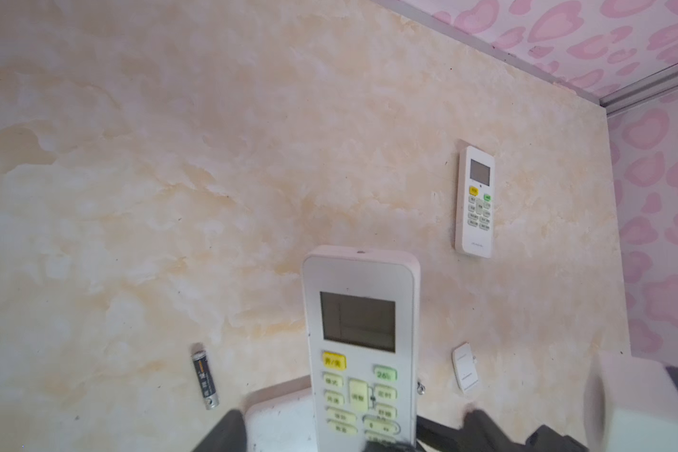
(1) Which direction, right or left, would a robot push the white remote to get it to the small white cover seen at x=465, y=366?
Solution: right
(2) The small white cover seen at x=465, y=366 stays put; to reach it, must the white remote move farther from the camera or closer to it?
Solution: farther
